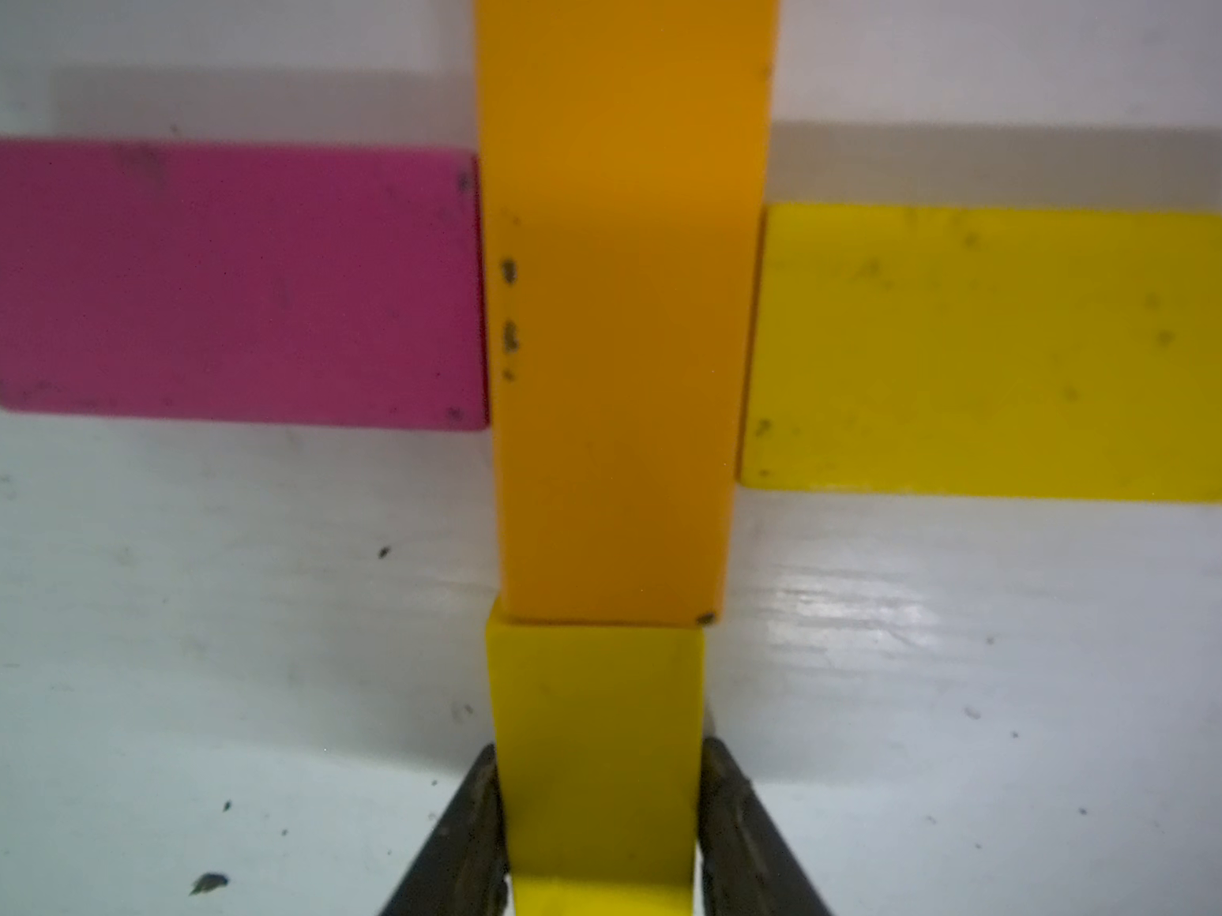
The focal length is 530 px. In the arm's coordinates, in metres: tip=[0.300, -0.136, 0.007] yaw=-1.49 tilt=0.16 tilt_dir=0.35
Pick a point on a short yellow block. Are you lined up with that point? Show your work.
Short yellow block: at (599, 740)
Where the gripper would land: (606, 767)
Error right in the picture ≈ -0.001 m
Error up in the picture ≈ 0.018 m
Picture right, in the arm's axes = (cos(yaw), sin(yaw)) = (cos(-1.49), sin(-1.49)) = (0.081, -0.997)
Picture up, in the arm's axes = (-sin(yaw), cos(yaw)) = (0.997, 0.081)
Move = error right × picture right + error up × picture up = -0.001 × (0.081, -0.997) + 0.018 × (0.997, 0.081) = (0.018, 0.002) m
Target = tip + move = (0.300, -0.136) + (0.018, 0.002) = (0.318, -0.134) m
Length of the move = √(0.018² + 0.002²) = 0.018 m
Lined up (within 0.02 m)? 0.018 < 0.02, so yes
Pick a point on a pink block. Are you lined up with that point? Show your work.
Pink block: at (216, 283)
Where the gripper would land: (606, 767)
Error right in the picture ≈ -0.043 m
Error up in the picture ≈ 0.077 m
Picture right, in the arm's axes = (cos(yaw), sin(yaw)) = (cos(-1.49), sin(-1.49)) = (0.081, -0.997)
Picture up, in the arm's axes = (-sin(yaw), cos(yaw)) = (0.997, 0.081)
Move = error right × picture right + error up × picture up = -0.043 × (0.081, -0.997) + 0.077 × (0.997, 0.081) = (0.073, 0.049) m
Target = tip + move = (0.300, -0.136) + (0.073, 0.049) = (0.373, -0.087) m
Length of the move = √(0.073² + 0.049²) = 0.088 m
Lined up (within 0.02 m)? 0.088 ≥ 0.02, so no
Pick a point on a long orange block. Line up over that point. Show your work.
Long orange block: at (620, 328)
Where the gripper would land: (606, 767)
Error right in the picture ≈ 0.002 m
Error up in the picture ≈ 0.072 m
Picture right, in the arm's axes = (cos(yaw), sin(yaw)) = (cos(-1.49), sin(-1.49)) = (0.081, -0.997)
Picture up, in the arm's axes = (-sin(yaw), cos(yaw)) = (0.997, 0.081)
Move = error right × picture right + error up × picture up = 0.002 × (0.081, -0.997) + 0.072 × (0.997, 0.081) = (0.072, 0.004) m
Target = tip + move = (0.300, -0.136) + (0.072, 0.004) = (0.372, -0.132) m
Length of the move = √(0.072² + 0.004²) = 0.072 m
Lined up before moving (within 0.02 m)? 0.072 ≥ 0.02, so no
